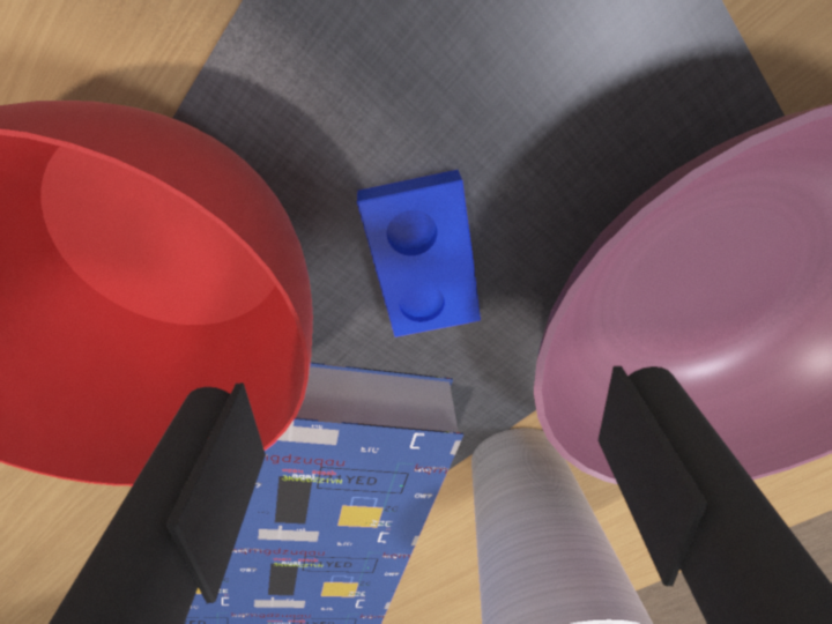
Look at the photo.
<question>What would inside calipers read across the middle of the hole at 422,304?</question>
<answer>around 1.9 centimetres</answer>
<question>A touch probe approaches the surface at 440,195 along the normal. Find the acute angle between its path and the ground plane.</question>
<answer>around 90°</answer>
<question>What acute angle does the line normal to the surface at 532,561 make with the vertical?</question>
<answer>around 84°</answer>
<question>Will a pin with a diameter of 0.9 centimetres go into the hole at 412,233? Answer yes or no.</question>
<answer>yes</answer>
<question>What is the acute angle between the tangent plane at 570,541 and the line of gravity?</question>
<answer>around 6°</answer>
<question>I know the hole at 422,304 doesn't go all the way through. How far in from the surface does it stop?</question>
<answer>around 0.4 centimetres</answer>
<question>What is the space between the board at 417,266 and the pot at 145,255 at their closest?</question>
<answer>around 2.4 centimetres</answer>
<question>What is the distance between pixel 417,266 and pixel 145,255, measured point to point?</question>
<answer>around 10.4 centimetres</answer>
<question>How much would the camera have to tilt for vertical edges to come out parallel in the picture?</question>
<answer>around 53°</answer>
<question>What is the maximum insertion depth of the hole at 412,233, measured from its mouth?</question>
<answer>around 0.6 centimetres</answer>
